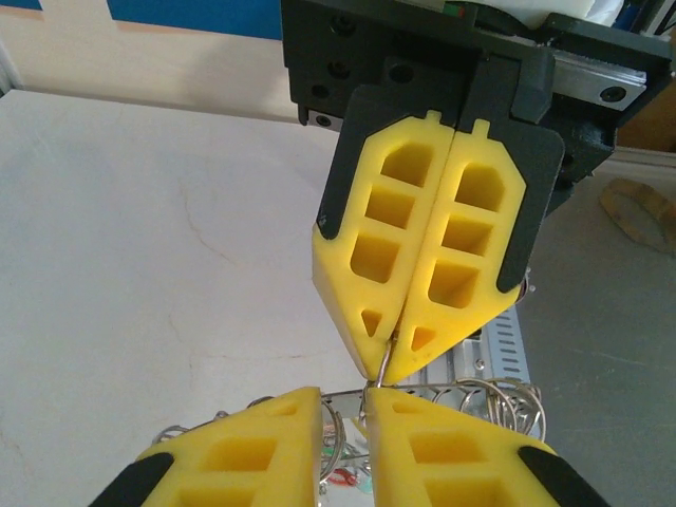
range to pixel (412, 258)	10 cm.
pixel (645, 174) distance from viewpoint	69 cm.
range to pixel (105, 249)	51 cm.
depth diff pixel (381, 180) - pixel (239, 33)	-55 cm.
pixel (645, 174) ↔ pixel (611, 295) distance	30 cm.
